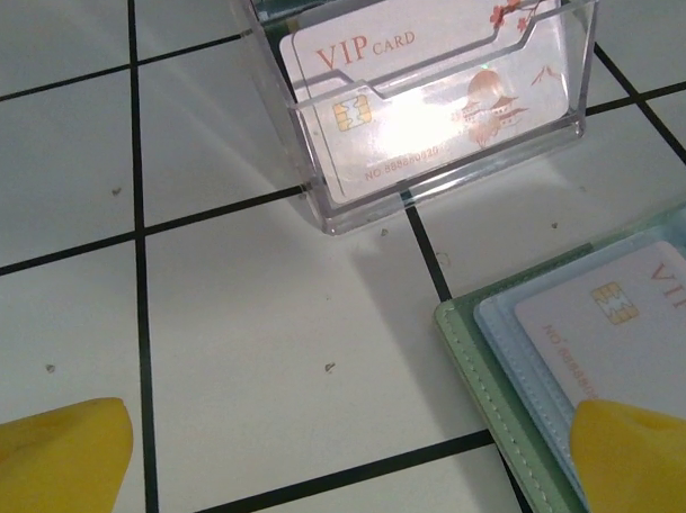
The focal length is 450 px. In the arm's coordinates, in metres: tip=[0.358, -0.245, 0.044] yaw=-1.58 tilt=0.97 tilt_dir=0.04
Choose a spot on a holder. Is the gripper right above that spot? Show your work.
Holder: pixel (491, 348)
Going straight down, the gripper lands at: (357, 443)
Error right in the picture ≈ 0.039 m
Error up in the picture ≈ 0.024 m
Picture right, in the arm's axes = (cos(yaw), sin(yaw)) = (cos(-1.58), sin(-1.58)) = (-0.009, -1.000)
Picture up, in the arm's axes = (-sin(yaw), cos(yaw)) = (1.000, -0.009)
Move = error right × picture right + error up × picture up = 0.039 × (-0.009, -1.000) + 0.024 × (1.000, -0.009) = (0.024, -0.039) m
Goal = tip + move = (0.358, -0.245) + (0.024, -0.039) = (0.382, -0.284) m
Distance to move = √(0.024² + (-0.039)²) = 0.046 m
Lined up (within 0.02 m)? 0.046 ≥ 0.02, so no
